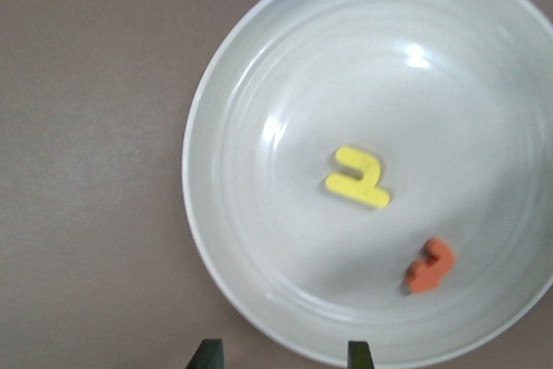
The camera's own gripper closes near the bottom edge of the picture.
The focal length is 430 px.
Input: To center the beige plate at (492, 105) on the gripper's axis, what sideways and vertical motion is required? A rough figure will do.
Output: right 0.10 m / up 0.10 m
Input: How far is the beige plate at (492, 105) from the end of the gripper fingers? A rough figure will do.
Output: 0.16 m
